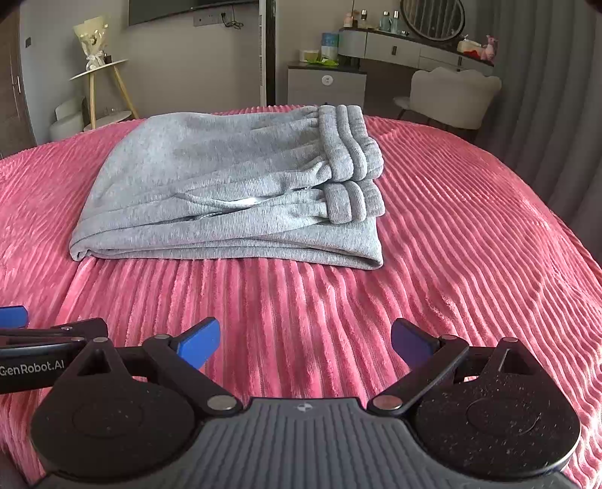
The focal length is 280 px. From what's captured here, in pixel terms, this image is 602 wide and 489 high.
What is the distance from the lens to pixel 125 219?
0.696 feet

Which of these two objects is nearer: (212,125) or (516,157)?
(212,125)

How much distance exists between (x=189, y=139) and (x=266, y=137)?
0.110 meters

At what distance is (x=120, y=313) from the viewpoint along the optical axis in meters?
0.197

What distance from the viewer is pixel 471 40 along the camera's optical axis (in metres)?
1.180

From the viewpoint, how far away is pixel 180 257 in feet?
0.788

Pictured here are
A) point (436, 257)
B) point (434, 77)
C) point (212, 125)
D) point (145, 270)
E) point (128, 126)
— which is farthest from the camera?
point (434, 77)

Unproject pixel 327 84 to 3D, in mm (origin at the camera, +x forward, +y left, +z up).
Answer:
(1242, -89, 877)

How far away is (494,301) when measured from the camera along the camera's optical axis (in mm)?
225

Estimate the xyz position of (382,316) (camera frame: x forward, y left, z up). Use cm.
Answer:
(21.2, -5.6, -4.6)

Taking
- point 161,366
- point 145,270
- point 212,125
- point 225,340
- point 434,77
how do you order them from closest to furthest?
point 161,366 → point 225,340 → point 145,270 → point 212,125 → point 434,77

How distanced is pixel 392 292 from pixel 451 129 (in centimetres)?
142.3

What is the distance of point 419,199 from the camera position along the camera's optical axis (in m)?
0.345

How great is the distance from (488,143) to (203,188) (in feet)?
5.379

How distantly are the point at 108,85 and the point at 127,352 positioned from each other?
232.2cm

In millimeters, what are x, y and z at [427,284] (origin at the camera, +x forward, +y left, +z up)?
(243, -107, -24)

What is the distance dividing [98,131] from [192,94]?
1.358 meters

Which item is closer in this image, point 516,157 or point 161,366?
point 161,366

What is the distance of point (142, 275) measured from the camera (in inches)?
8.97

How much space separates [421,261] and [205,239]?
0.199 meters

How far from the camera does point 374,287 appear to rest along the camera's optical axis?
23.8 centimetres

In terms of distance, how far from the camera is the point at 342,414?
5.4 cm

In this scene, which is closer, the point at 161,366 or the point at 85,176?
the point at 161,366
